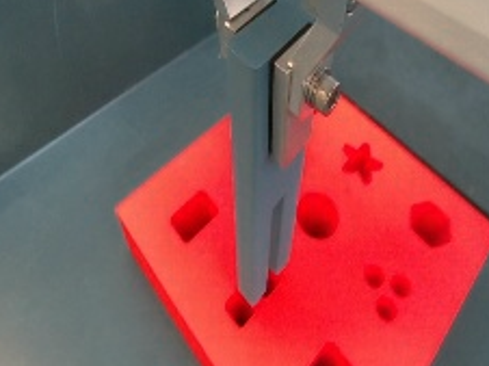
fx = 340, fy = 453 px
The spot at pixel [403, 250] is 1.9 inches above the work surface.
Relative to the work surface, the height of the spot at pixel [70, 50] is 2.3 inches.
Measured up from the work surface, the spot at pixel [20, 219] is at 0.0 inches.
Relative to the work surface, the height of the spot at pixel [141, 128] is 0.0 inches.
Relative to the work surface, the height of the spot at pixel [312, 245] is 1.9 inches.
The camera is 11.0 inches above the work surface.
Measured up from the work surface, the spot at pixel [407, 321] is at 1.9 inches.
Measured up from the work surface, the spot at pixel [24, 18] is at 3.7 inches.
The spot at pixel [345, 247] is 1.9 inches above the work surface.
